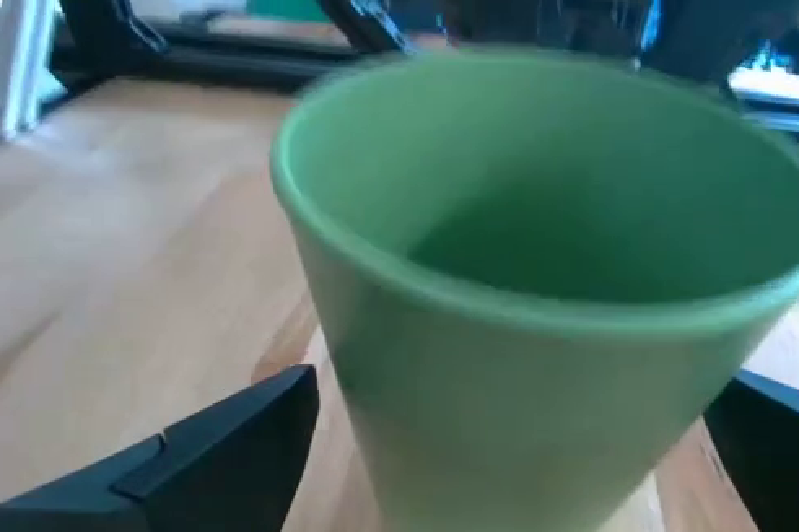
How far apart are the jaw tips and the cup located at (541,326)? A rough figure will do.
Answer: around 6 centimetres
